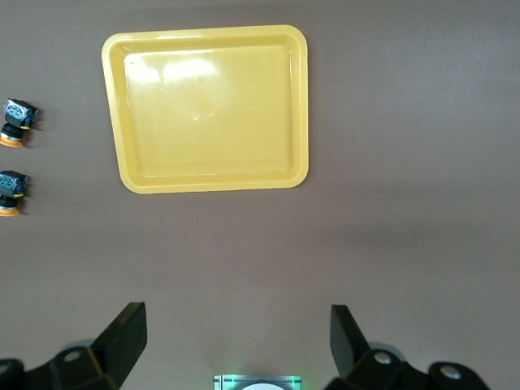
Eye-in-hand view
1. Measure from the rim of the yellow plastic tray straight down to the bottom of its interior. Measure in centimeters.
roughly 2.6 cm
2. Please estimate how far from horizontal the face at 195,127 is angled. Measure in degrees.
roughly 1 degree
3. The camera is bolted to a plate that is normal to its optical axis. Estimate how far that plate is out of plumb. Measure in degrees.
roughly 76 degrees
